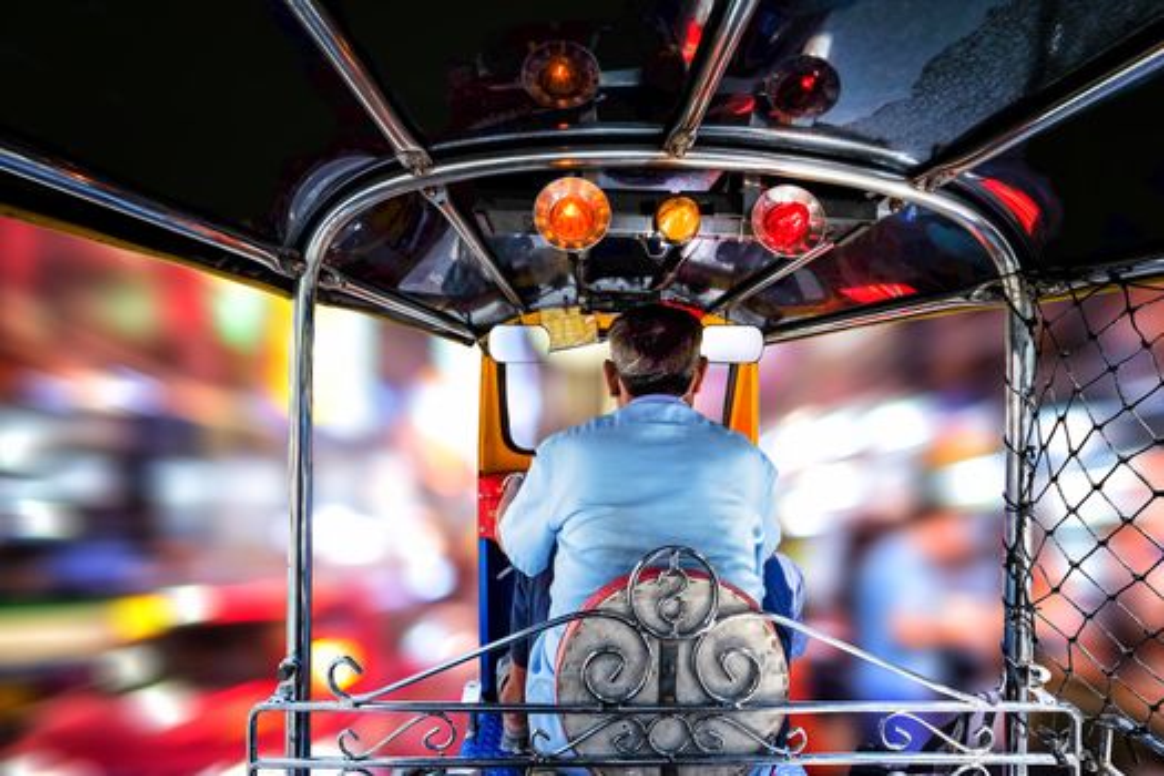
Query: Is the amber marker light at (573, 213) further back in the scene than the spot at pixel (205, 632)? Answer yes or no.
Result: no
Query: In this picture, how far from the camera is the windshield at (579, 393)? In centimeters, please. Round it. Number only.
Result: 217
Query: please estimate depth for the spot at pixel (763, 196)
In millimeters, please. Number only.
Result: 1263
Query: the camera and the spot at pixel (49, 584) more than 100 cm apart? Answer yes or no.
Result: yes
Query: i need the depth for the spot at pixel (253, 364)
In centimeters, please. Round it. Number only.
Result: 235
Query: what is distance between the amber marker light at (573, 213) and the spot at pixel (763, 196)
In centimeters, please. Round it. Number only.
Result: 32
